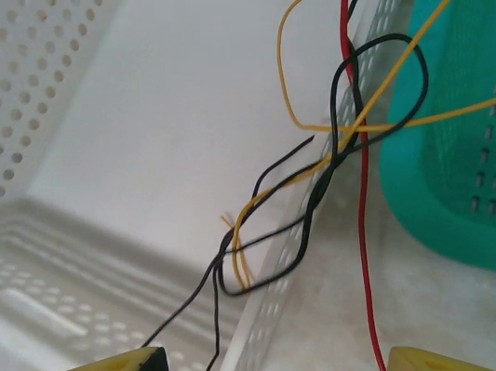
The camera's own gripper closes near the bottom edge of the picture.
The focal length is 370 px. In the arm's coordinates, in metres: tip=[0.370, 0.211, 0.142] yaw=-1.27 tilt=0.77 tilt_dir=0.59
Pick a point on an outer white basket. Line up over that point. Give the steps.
Outer white basket: at (74, 292)
Going straight down, the gripper lands at: (336, 346)
Error right in the image ≈ -0.179 m
Error up in the image ≈ 0.035 m
Image right, in the arm's axes = (cos(yaw), sin(yaw)) = (cos(-1.27), sin(-1.27)) = (0.296, -0.955)
Image up, in the arm's axes = (-sin(yaw), cos(yaw)) = (0.955, 0.296)
Move = error right × image right + error up × image up = -0.179 × (0.296, -0.955) + 0.035 × (0.955, 0.296) = (-0.020, 0.181) m
Target = tip + move = (0.370, 0.211) + (-0.020, 0.181) = (0.350, 0.392) m
Distance to move = √((-0.020)² + 0.181²) = 0.182 m
Lined up already (within 0.02 m)? 0.182 ≥ 0.02, so no
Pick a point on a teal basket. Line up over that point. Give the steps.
Teal basket: at (477, 183)
Going straight down, the gripper lands at: (336, 346)
Error right in the image ≈ 0.089 m
Error up in the image ≈ 0.090 m
Image right, in the arm's axes = (cos(yaw), sin(yaw)) = (cos(-1.27), sin(-1.27)) = (0.296, -0.955)
Image up, in the arm's axes = (-sin(yaw), cos(yaw)) = (0.955, 0.296)
Move = error right × image right + error up × image up = 0.089 × (0.296, -0.955) + 0.090 × (0.955, 0.296) = (0.112, -0.058) m
Target = tip + move = (0.370, 0.211) + (0.112, -0.058) = (0.482, 0.153) m
Distance to move = √(0.112² + (-0.058)²) = 0.126 m
Lined up already (within 0.02 m)? 0.126 ≥ 0.02, so no
